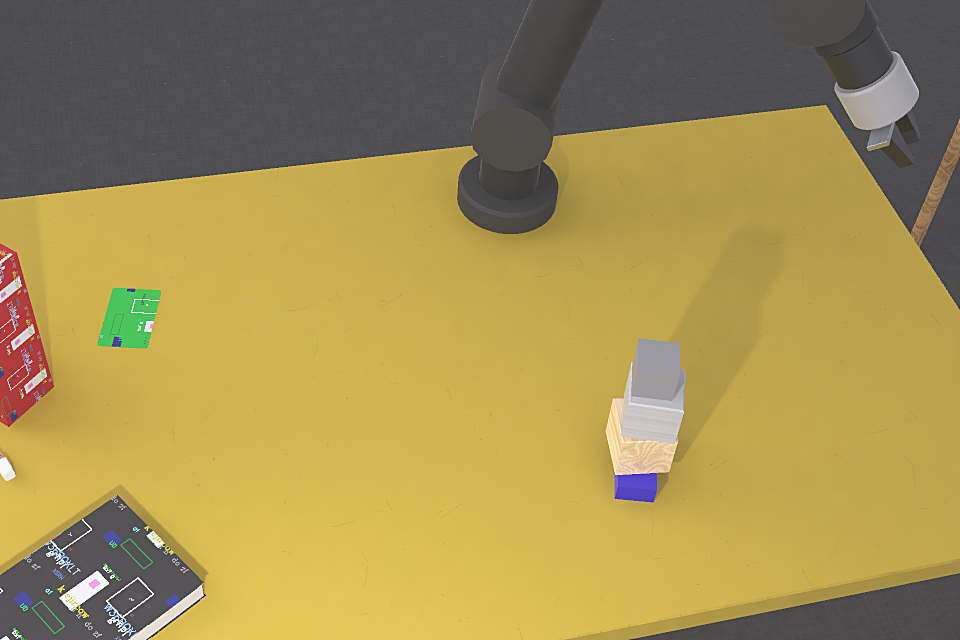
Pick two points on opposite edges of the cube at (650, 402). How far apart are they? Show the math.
True size ≈ 5.6 cm
Endpoints: (624, 399), (683, 407)
Size in the image = √((683 − 624)² + (407 − 399)²) = 60 px
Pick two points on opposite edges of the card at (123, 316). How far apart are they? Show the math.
True size ≈ 5.4 cm
Endpoints: (106, 312), (152, 323)
Size in the image = √((152 − 106)² + (323 − 312)²) = 47 px
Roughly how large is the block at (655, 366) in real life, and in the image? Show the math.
True size ≈ 5.5 cm
Endpoints: (652, 398), (659, 341)
Size in the image = √((659 − 652)² + (398 − 341)²) = 57 px
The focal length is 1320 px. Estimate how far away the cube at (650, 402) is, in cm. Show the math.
Distance = focal length × true size ÷ size in the image = 1320 × 5.6 ÷ 60 = 123.2 cm
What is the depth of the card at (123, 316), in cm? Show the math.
Distance = focal length × true size ÷ size in the image = 1320 × 5.4 ÷ 47 = 151.7 cm
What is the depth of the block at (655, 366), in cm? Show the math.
Distance = focal length × true size ÷ size in the image = 1320 × 5.5 ÷ 57 = 127.4 cm
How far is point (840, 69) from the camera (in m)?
1.397
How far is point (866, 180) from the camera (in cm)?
168.2
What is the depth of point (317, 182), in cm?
161.3
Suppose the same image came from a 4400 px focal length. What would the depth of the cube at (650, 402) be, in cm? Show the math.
Distance = focal length × true size ÷ size in the image = 4400 × 5.6 ÷ 60 = 410.7 cm
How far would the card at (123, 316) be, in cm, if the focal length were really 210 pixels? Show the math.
Distance = focal length × true size ÷ size in the image = 210 × 5.4 ÷ 47 = 24.1 cm
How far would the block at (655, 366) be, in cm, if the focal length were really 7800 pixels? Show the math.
Distance = focal length × true size ÷ size in the image = 7800 × 5.5 ÷ 57 = 752.6 cm
